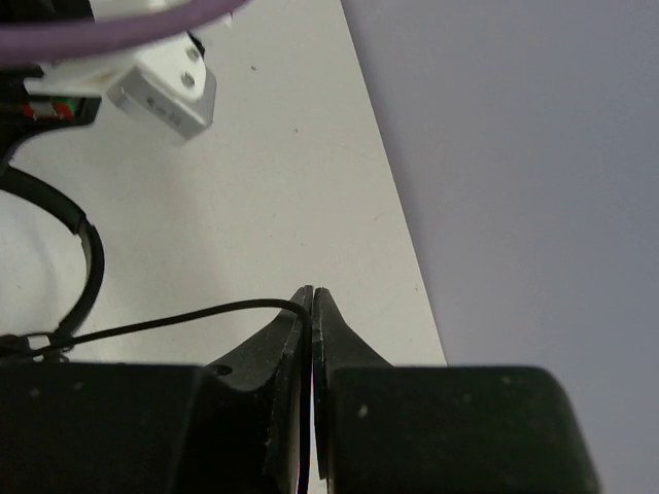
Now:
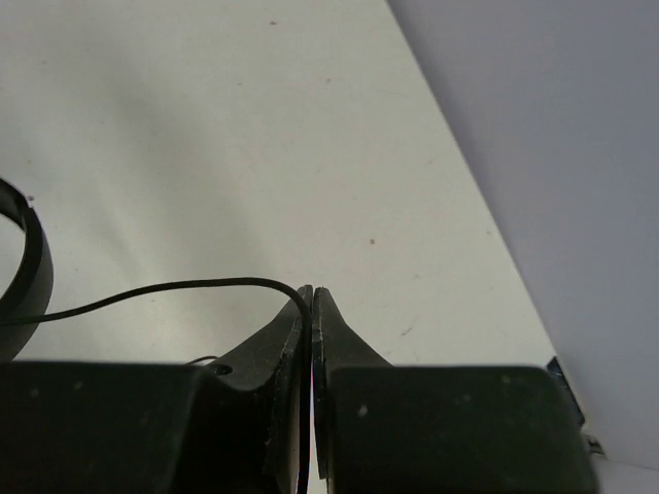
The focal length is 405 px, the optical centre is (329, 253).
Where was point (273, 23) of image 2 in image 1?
[253, 68]
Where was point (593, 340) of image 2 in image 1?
hidden
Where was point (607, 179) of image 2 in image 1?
[517, 262]
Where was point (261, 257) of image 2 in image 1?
[208, 292]
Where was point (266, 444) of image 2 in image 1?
on the gripper
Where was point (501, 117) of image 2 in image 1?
[442, 190]
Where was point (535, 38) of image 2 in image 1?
[478, 133]
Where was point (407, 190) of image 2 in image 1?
[351, 242]
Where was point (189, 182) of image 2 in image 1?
[150, 212]
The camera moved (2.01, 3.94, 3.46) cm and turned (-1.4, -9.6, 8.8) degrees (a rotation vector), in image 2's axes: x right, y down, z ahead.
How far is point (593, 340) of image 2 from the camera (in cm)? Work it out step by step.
In image 1: hidden, so can't triangulate
Estimated depth ~ 55.1 cm
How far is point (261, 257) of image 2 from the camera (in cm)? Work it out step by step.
In image 1: (208, 292)
Lens distortion: small
With the camera's turn undone = (208, 292) rotated by (1.4, 9.6, -8.8) degrees = (285, 293)
Parallax in y = 293 - 257 = 36 px
Pixels from centre = 293 - 253 = 40 px
Depth = (focal length * move down - pixels from centre * move ahead) / parallax = (405 * 3.94 - 40 * 3.46) / 36 = (1595.7 - 138.4) / 36 = 1457.3 / 36 = 40.5 cm
